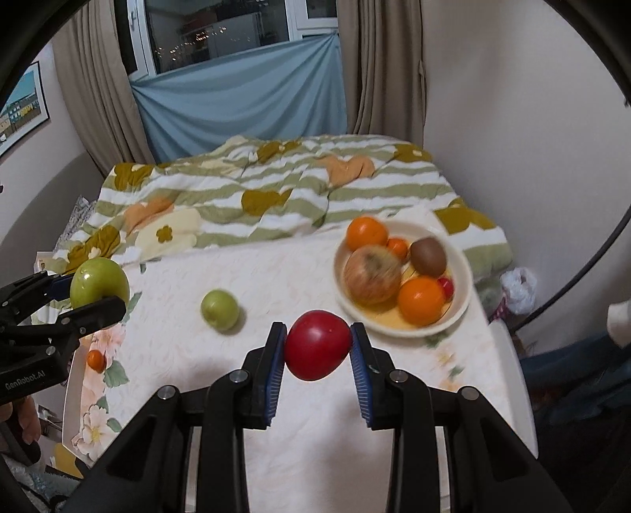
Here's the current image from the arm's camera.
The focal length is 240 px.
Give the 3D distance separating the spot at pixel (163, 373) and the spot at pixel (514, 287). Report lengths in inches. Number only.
36.1
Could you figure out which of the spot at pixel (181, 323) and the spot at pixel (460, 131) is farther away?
spot at pixel (460, 131)
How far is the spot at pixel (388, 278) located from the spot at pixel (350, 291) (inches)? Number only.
1.9
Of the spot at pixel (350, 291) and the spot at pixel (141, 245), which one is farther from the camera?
spot at pixel (141, 245)
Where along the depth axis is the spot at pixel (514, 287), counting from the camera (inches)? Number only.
23.1
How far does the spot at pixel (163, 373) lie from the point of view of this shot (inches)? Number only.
10.4
